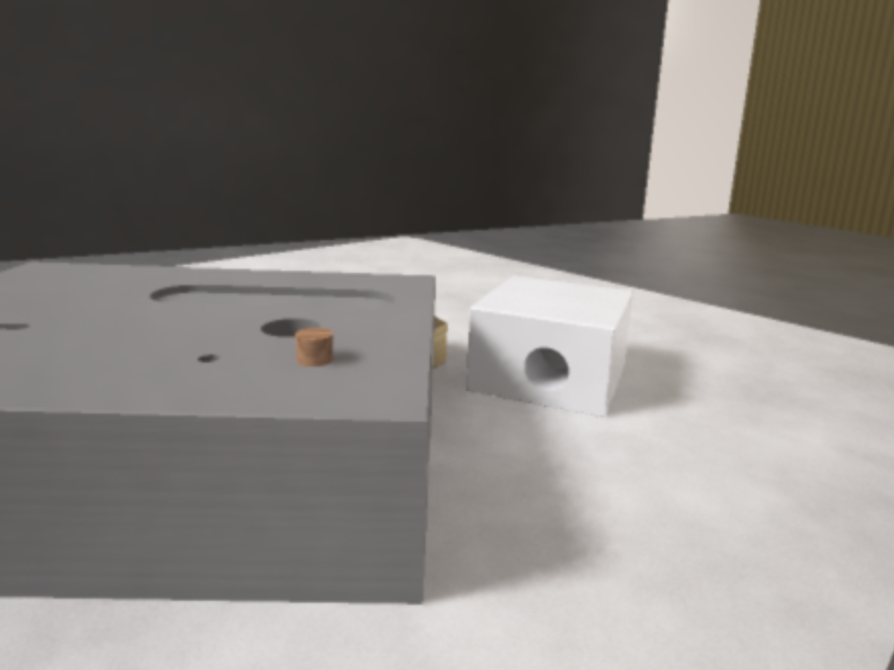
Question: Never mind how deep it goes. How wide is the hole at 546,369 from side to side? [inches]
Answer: approx. 0.8 inches

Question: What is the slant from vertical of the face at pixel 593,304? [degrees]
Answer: approx. 90°

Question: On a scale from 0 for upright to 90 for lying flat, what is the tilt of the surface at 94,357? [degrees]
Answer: approx. 90°

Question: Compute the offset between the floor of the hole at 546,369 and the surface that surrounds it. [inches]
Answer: approx. 1.1 inches

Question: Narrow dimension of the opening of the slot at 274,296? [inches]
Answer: approx. 1.0 inches

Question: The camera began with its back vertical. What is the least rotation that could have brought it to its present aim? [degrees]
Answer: approx. 19°

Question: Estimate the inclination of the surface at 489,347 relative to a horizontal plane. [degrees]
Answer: approx. 90°

